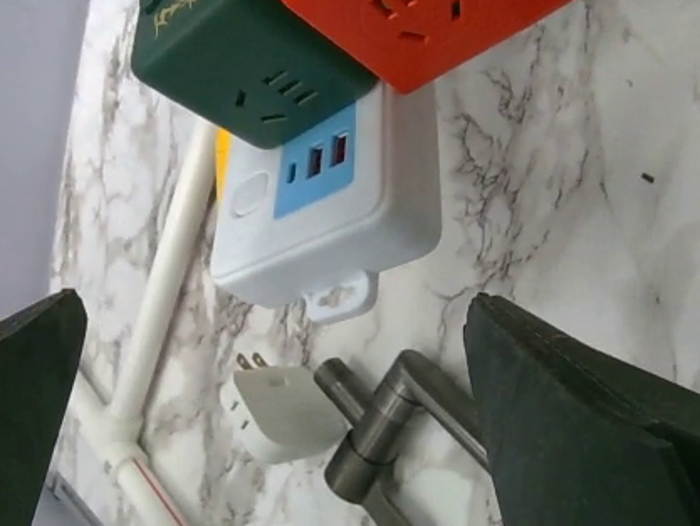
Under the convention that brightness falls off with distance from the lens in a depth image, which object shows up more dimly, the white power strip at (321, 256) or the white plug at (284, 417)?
the white plug
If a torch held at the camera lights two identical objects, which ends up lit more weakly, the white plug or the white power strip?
the white plug
